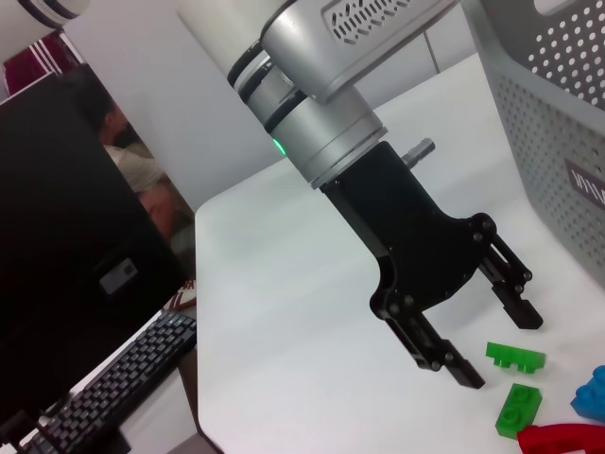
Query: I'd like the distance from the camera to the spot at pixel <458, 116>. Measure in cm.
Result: 62.7
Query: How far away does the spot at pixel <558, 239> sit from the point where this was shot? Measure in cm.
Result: 42.2
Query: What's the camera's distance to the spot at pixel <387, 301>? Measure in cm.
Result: 31.7
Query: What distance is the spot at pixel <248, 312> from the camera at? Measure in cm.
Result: 53.4
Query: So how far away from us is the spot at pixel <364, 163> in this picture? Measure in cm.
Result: 30.5
